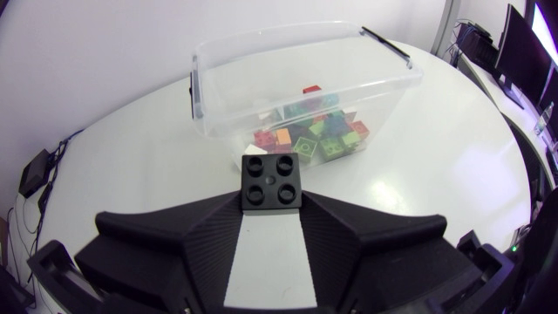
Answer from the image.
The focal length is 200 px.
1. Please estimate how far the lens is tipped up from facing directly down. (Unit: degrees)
33
